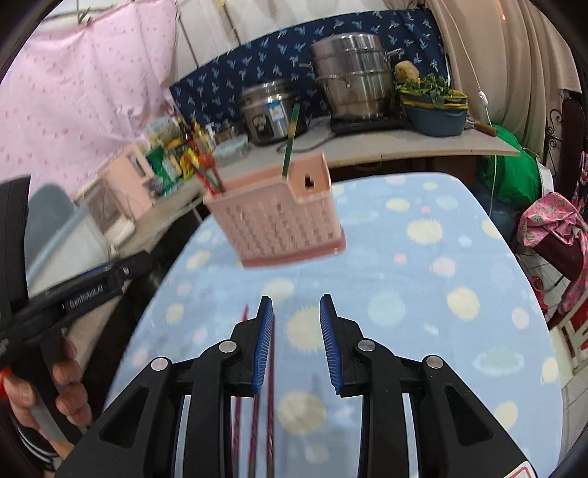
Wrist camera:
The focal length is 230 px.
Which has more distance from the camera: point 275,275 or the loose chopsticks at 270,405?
Point 275,275.
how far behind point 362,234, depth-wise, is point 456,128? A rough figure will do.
14cm.
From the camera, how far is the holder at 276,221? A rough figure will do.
33cm.
